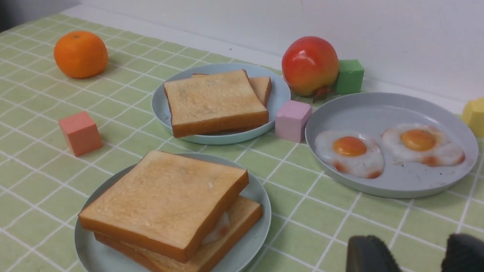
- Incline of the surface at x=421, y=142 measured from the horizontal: 8°
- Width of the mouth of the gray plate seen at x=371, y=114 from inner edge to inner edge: 18.1 cm
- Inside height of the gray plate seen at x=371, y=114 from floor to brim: 1.7 cm
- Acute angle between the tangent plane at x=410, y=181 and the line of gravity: 89°
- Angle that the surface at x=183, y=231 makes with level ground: 7°
